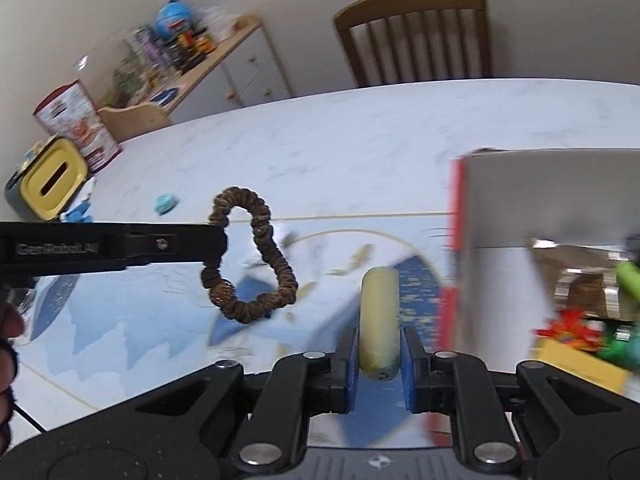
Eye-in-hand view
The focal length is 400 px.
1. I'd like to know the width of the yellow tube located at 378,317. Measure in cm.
About 1.5 cm across.
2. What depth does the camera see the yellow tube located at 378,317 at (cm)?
Its depth is about 14.5 cm.
